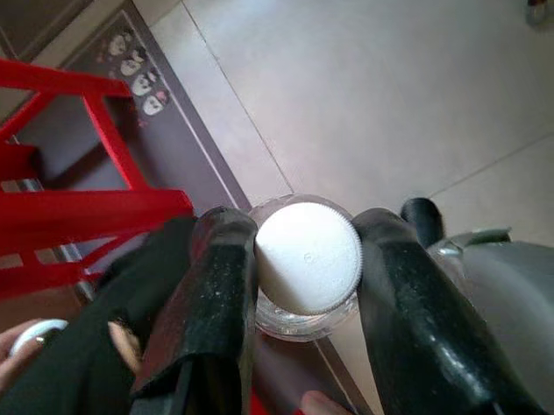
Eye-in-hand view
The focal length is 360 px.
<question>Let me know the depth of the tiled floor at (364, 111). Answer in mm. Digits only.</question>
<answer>643</answer>
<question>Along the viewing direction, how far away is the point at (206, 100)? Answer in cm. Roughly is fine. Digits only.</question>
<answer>73</answer>
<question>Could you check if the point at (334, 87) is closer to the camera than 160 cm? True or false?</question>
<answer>True</answer>
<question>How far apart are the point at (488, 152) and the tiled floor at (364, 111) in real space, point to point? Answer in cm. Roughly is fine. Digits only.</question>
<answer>22</answer>
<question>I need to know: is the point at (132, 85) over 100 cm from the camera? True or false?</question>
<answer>False</answer>
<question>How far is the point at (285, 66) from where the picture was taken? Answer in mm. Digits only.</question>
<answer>677</answer>
